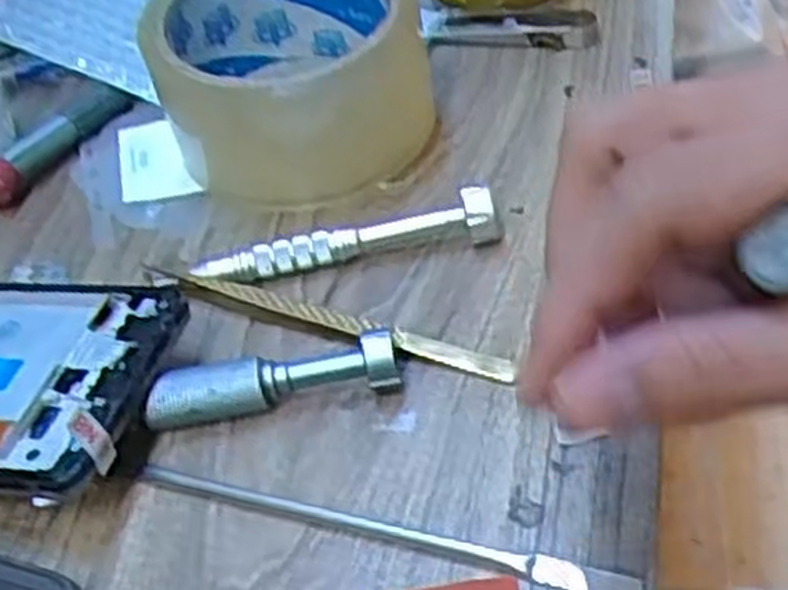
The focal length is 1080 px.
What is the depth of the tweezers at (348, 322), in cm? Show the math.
Edge pixels: (145, 270), (515, 374)
Actual span across the view ≈ 11.9 cm
Span in pixels = √((515 - 145)² + (374 - 270)²) = 384 px
Distance = focal length × actual span / span in pixels = 1080 × 11.9 / 384 = 33.5 cm
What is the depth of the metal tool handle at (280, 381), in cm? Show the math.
Edge pixels: (144, 405), (397, 358)
Actual span across the view ≈ 7.4 cm
Span in pixels = √((397 - 144)² + (405 - 358)²) = 257 px
Distance = focal length × actual span / span in pixels = 1080 × 7.4 / 257 = 31.1 cm
